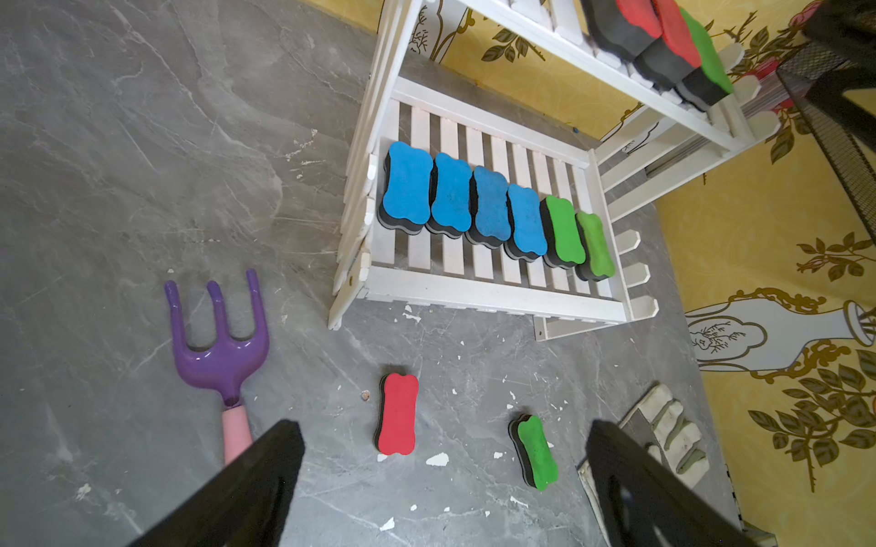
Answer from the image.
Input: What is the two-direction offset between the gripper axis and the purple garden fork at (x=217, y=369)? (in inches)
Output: To line the gripper up with the purple garden fork at (x=217, y=369) in its own frame, it should move 7.8 in left and 4.4 in down.
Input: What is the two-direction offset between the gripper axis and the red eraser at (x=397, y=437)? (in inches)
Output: The in-plane displacement from the gripper axis to the red eraser at (x=397, y=437) amounts to 1.7 in left and 7.6 in down.
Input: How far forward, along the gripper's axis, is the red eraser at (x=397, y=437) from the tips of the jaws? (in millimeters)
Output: The forward offset of the red eraser at (x=397, y=437) from the gripper's fingertips along the approach axis is 136 mm.
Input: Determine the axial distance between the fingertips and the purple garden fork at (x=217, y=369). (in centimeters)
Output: The fingertips would draw even with the purple garden fork at (x=217, y=369) after a forward move of 14.1 cm.
